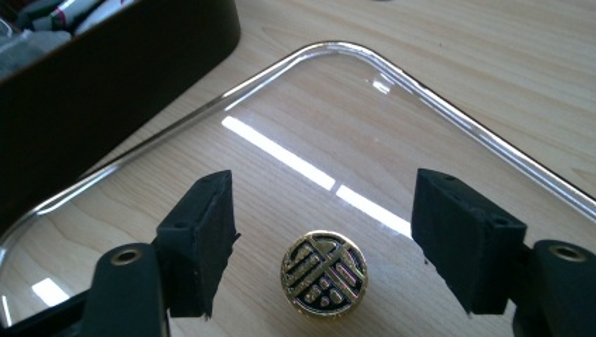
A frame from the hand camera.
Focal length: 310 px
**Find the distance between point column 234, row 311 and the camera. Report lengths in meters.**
Close to 0.135 m.

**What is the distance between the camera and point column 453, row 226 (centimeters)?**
7.8 cm, roughly.

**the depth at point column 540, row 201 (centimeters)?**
15.4 cm from the camera.

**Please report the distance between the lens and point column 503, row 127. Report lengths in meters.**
Depth: 0.178 m.

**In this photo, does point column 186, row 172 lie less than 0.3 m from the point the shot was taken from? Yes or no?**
Yes.

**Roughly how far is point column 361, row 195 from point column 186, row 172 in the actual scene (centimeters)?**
I get 9.8 cm.

